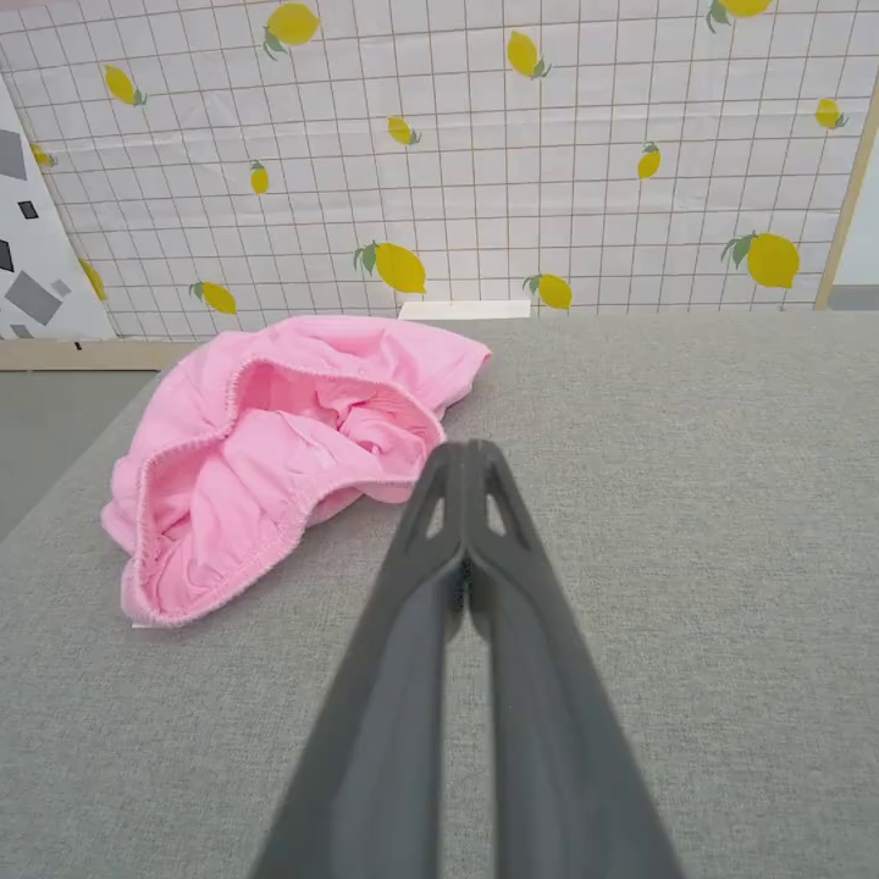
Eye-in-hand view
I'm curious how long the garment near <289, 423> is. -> Roughly 0.215 m
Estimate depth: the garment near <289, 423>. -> Roughly 0.306 m
